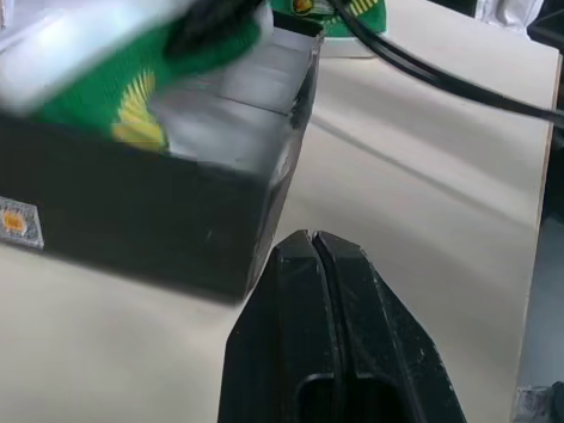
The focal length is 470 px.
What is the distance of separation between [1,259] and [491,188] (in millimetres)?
301

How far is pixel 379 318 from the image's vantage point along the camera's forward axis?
68mm

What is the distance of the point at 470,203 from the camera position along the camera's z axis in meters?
0.313

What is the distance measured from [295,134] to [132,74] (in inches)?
2.87

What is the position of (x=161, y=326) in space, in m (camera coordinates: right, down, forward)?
(-0.050, 0.048, 0.196)

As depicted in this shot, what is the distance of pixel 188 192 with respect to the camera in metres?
0.176

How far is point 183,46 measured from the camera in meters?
0.212

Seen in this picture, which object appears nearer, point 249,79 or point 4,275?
point 4,275

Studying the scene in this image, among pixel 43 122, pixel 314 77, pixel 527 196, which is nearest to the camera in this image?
pixel 43 122

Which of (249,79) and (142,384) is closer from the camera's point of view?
(142,384)

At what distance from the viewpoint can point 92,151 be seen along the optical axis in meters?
0.170

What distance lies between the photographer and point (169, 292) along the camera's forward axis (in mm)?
209

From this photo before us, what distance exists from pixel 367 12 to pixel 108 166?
0.348 meters

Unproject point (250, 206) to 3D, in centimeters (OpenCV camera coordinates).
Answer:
(-1.2, -0.2, 17.7)

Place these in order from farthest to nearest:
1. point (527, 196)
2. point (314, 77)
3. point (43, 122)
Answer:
point (527, 196) → point (314, 77) → point (43, 122)

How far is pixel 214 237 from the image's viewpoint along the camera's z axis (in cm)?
18.8

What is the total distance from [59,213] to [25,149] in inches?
1.16

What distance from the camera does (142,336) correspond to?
19.1 centimetres

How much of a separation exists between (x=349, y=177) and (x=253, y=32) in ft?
0.362

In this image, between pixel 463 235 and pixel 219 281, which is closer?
pixel 219 281

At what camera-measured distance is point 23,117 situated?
0.167 metres

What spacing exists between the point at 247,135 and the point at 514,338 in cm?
17.3

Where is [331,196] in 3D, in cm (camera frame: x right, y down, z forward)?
(2.9, -0.9, 28.2)
